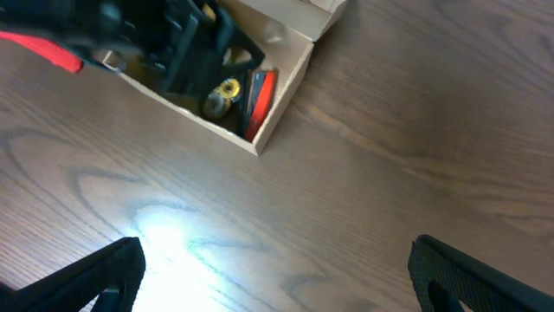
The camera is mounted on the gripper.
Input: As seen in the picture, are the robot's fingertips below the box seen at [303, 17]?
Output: yes
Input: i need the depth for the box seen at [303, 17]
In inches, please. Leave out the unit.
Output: 13.4
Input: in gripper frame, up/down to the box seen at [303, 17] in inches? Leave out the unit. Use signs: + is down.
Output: -3.2
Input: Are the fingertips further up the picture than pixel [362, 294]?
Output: yes
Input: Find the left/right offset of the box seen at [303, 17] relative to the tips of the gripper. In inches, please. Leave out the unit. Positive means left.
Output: -1.3
